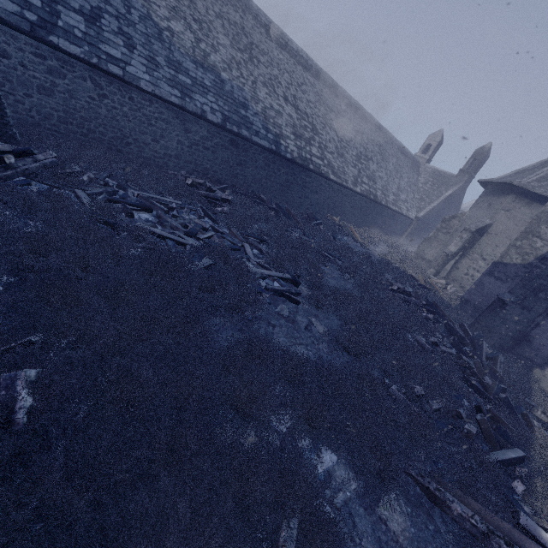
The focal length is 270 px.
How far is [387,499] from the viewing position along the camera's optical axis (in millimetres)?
3656

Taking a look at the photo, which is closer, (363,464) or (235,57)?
(363,464)

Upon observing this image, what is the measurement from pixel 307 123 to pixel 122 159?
11.8m

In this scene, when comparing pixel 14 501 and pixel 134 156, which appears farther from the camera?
pixel 134 156

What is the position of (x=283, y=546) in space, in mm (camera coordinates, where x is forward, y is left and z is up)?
(2516, -90, -2504)

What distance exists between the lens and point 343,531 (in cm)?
312

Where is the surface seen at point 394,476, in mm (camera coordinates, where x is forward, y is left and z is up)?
(3812, -1674, -2818)

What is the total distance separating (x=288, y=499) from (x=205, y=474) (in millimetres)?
974

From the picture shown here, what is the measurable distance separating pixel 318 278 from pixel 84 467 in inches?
288

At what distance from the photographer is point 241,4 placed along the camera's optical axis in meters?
15.0

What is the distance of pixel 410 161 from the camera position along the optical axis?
32.0 metres

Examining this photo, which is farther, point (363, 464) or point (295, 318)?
point (295, 318)

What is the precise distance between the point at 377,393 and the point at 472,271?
16791 mm

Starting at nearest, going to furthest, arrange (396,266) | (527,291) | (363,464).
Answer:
1. (363,464)
2. (527,291)
3. (396,266)

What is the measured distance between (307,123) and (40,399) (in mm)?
18616

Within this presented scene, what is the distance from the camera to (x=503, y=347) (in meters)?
11.2

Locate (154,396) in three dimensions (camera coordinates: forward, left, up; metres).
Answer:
(3.13, 1.36, -1.39)

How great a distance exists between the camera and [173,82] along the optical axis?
1059 cm

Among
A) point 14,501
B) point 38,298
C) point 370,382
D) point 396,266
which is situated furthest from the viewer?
point 396,266

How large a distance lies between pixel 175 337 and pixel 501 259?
51.5ft

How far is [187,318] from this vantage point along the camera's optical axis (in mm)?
4438

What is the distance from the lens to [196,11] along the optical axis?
1219 centimetres

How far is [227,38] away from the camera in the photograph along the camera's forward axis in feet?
43.8
